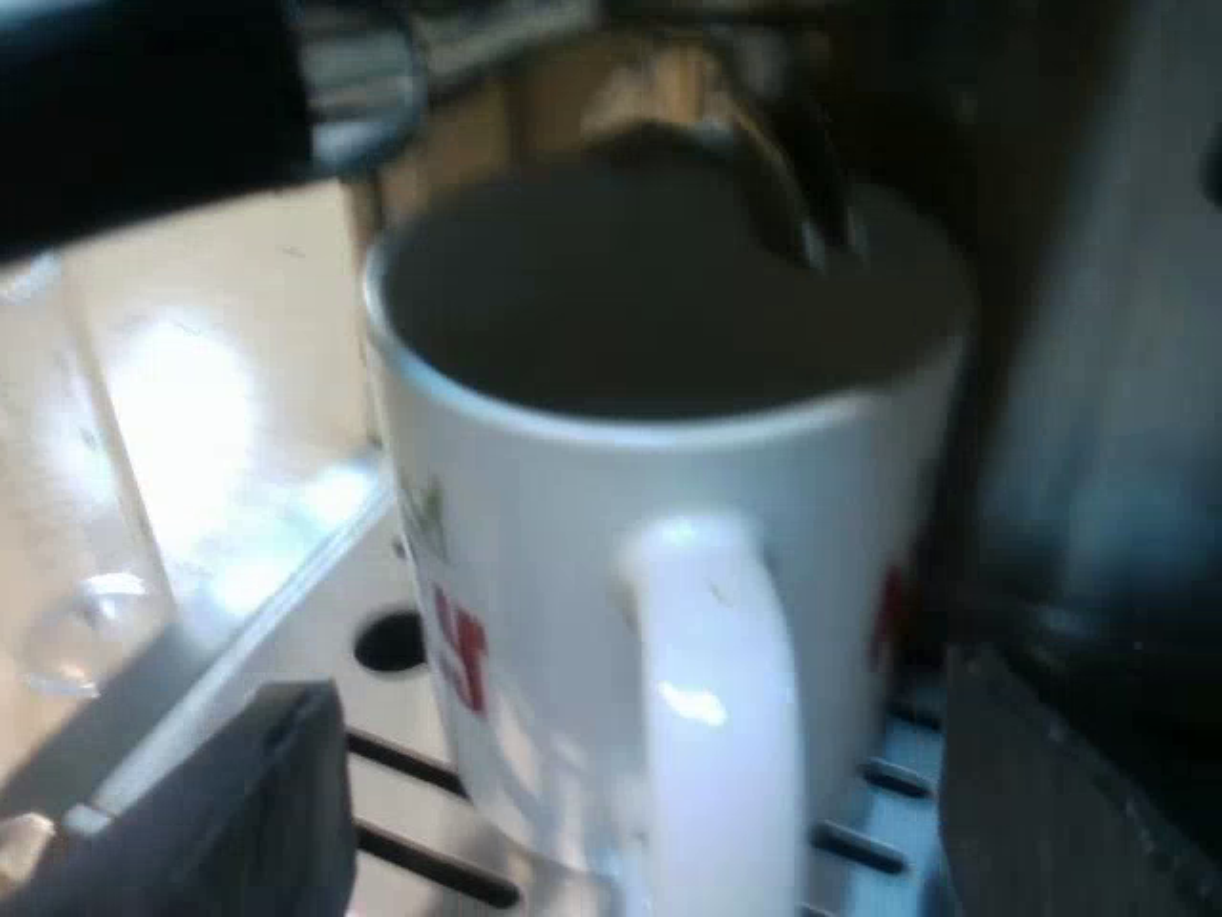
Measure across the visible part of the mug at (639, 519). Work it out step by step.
True size ≈ 6.8 cm
Endpoints: (394, 459), (883, 579)
Size in the image = √((883 - 394)² + (579 - 459)²) = 504 px
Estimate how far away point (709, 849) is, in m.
0.12
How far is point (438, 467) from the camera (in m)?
0.14
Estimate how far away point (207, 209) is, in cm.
10.8
